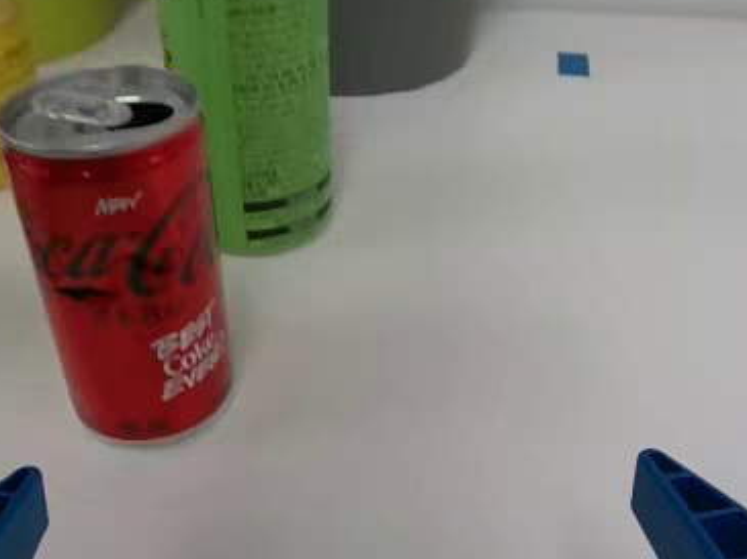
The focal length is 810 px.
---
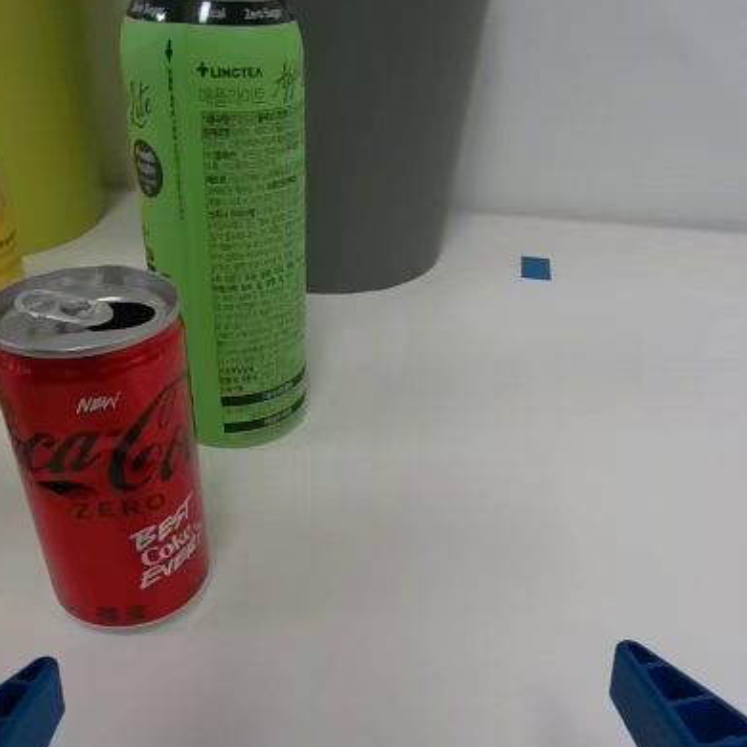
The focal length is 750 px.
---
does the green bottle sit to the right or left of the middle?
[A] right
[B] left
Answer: B
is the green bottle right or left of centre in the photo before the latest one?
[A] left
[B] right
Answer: A
